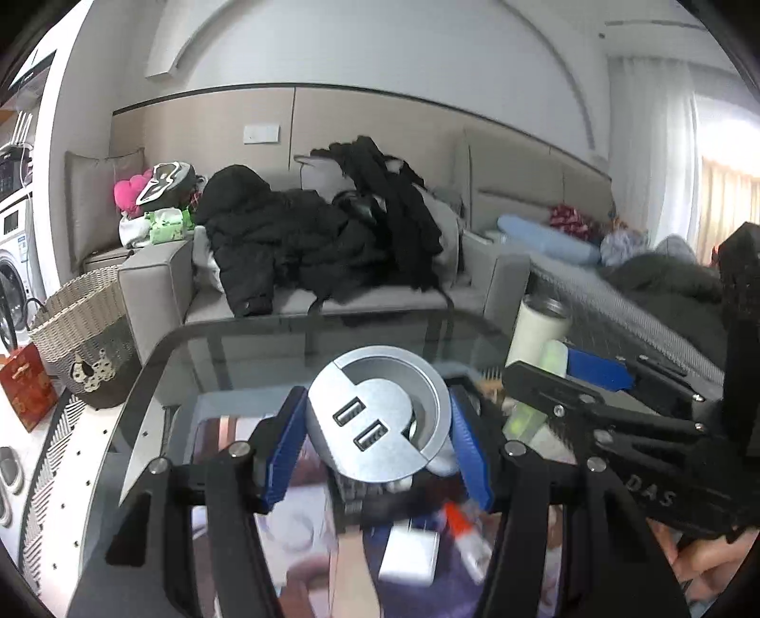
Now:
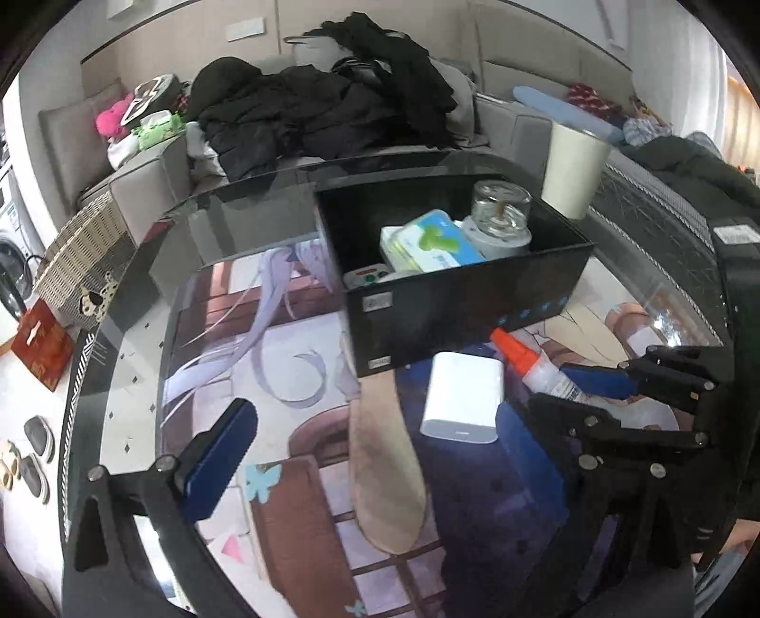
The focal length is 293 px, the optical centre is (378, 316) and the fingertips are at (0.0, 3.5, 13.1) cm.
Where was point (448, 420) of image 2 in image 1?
[398, 572]
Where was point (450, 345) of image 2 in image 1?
[405, 514]
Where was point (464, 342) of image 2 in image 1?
[415, 515]
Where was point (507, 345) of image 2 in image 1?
[452, 514]
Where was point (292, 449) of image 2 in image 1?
[289, 579]
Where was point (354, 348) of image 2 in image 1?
[334, 510]
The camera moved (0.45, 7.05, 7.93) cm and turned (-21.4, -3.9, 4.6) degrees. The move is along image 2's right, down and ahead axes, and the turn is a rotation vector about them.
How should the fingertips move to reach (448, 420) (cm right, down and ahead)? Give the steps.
Match in image 1: (398, 572)
Lens distortion: too large to triangulate
Depth by eye ≈ 13.4 cm
Right of the camera ≈ 3.4 cm
Down from the camera ≈ 5.1 cm
From the fingertips = (right, down, depth) - fingertips = (3.4, 5.1, 13.4) - (0.0, 3.5, 13.1) = (3.4, 1.6, 0.3) cm
Between the fingers? maybe
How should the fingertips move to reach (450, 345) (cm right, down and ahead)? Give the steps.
Match in image 1: (405, 514)
Lens distortion: too large to triangulate
Depth by eye ≈ 18.5 cm
Right of the camera ≈ 4.7 cm
Down from the camera ≈ 1.9 cm
From the fingertips = (right, down, depth) - fingertips = (4.7, 1.9, 18.5) - (0.0, 3.5, 13.1) = (4.7, -1.6, 5.4) cm
Between the fingers? no
